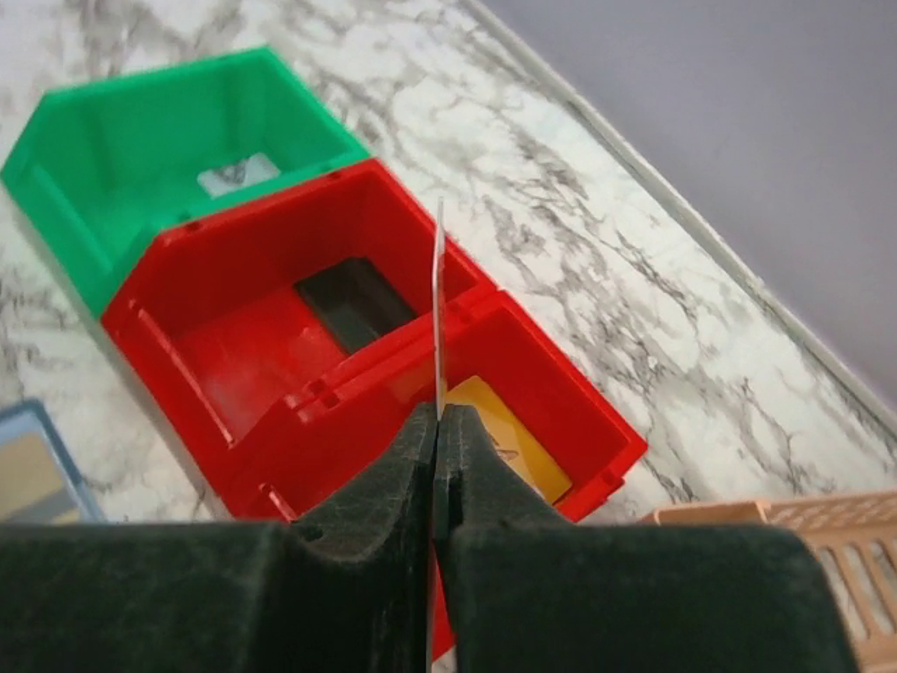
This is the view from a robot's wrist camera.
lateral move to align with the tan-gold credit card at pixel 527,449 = 0.041 meters to the right
